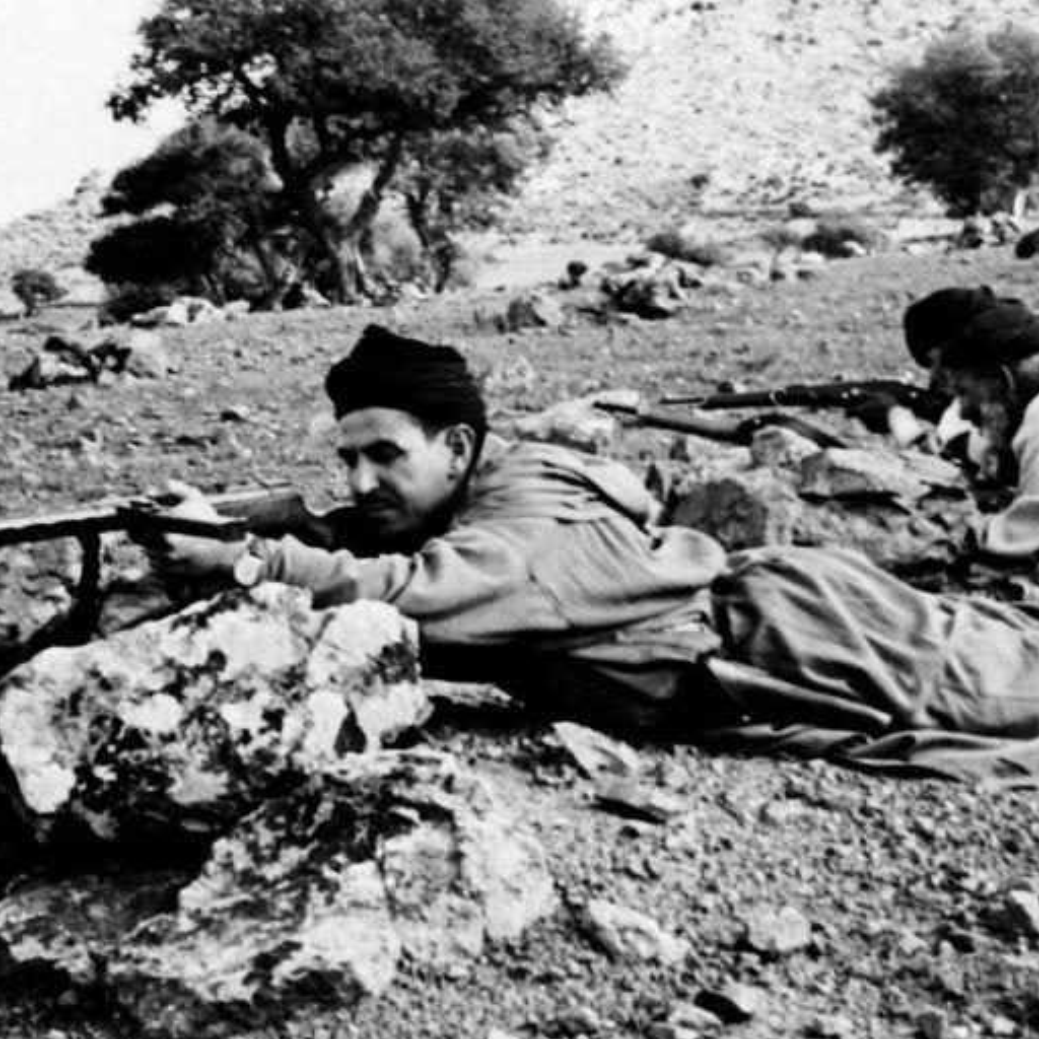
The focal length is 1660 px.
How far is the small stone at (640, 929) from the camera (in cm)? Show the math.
Edge pixels: (578, 910), (683, 963)
Actual size ≈ 26.8 cm
Size in pixels = sqrt((683 - 578)^2 + (963 - 910)^2) = 118 px
Depth = focal length * actual size / size in pixels = 1660 * 26.8 / 118 = 377.0 cm
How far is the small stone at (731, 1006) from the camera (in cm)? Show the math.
Edge pixels: (694, 1002), (761, 1003)
Actual size ≈ 14.4 cm
Size in pixels = sqrt((761 - 694)^2 + (1003 - 1002)^2) = 67 px
Depth = focal length * actual size / size in pixels = 1660 * 14.4 / 67 = 356.8 cm
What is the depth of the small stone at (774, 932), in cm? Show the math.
Edge pixels: (742, 936), (815, 935)
Actual size ≈ 16.8 cm
Size in pixels = sqrt((815 - 742)^2 + (936 - 935)^2) = 73 px
Depth = focal length * actual size / size in pixels = 1660 * 16.8 / 73 = 382.0 cm
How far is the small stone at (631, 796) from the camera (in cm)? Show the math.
Edge pixels: (594, 783), (679, 817)
Actual size ≈ 23.8 cm
Size in pixels = sqrt((679 - 594)^2 + (817 - 783)^2) = 92 px
Depth = focal length * actual size / size in pixels = 1660 * 23.8 / 92 = 429.4 cm
